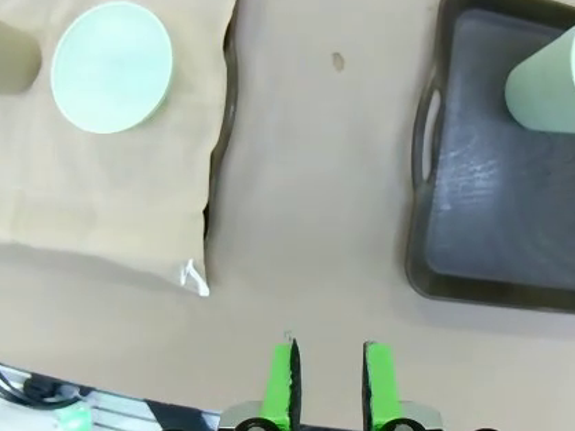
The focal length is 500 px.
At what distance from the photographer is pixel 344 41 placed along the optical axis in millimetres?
429

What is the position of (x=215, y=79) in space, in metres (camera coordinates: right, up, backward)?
(-0.065, 0.120, -0.428)

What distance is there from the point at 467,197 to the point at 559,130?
0.114 metres

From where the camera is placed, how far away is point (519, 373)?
45.7 centimetres

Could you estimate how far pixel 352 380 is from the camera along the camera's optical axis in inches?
18.56

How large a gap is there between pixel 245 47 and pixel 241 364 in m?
0.302

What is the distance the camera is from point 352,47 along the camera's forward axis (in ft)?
1.409

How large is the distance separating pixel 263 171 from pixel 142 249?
13.1 centimetres

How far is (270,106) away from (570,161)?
0.288 metres

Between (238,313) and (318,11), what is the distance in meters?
0.291

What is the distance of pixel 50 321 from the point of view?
1.612 ft

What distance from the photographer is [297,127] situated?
0.443 metres

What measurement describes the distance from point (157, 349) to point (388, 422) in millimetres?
416

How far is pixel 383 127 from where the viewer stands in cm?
43.7

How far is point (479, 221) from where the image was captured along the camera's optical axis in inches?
17.18

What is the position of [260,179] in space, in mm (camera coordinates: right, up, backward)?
(-25, 33, -452)

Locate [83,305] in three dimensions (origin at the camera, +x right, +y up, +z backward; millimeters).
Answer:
(-214, -90, -485)

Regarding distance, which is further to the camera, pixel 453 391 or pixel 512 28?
pixel 453 391

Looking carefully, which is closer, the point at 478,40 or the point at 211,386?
the point at 478,40

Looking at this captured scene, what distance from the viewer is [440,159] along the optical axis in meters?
0.432

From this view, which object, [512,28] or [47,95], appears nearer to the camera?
[512,28]
